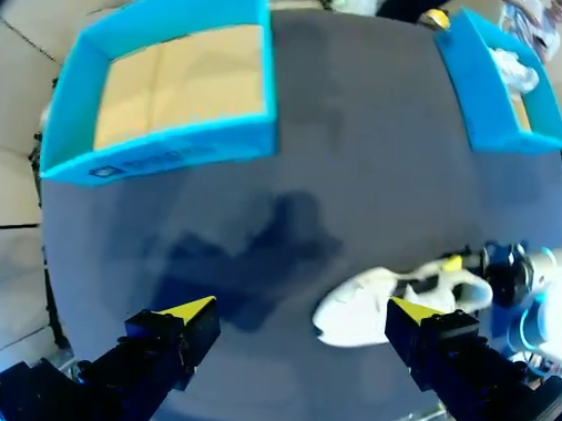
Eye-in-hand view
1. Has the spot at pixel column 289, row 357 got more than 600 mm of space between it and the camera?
no
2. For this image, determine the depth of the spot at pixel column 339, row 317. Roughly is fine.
around 292 mm
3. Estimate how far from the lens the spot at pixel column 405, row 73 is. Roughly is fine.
around 361 mm
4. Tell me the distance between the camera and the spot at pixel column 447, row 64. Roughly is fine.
around 356 mm
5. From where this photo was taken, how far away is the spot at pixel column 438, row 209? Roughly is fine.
around 357 mm
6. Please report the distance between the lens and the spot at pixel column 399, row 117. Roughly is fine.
around 359 mm
